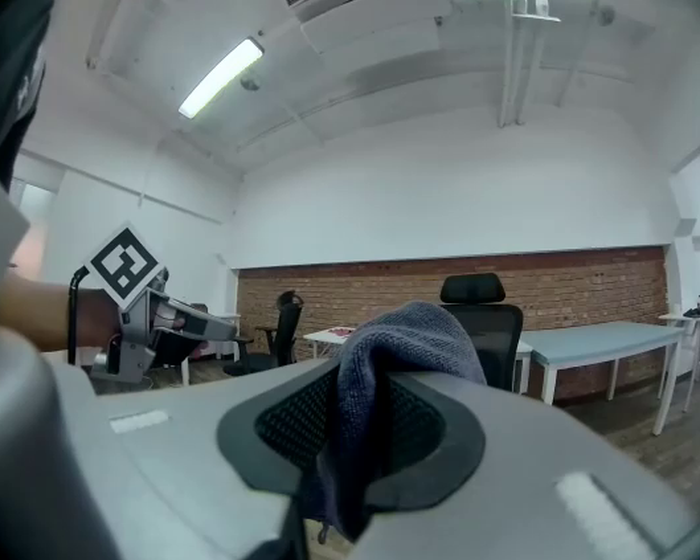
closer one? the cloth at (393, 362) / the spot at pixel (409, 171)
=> the cloth at (393, 362)
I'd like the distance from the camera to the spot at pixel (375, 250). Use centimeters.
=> 186.9 cm
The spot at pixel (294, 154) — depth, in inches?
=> 99.2 in
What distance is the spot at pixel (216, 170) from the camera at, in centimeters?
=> 265.9 cm
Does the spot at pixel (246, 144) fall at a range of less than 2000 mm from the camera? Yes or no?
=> no
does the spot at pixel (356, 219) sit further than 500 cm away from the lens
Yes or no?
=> no
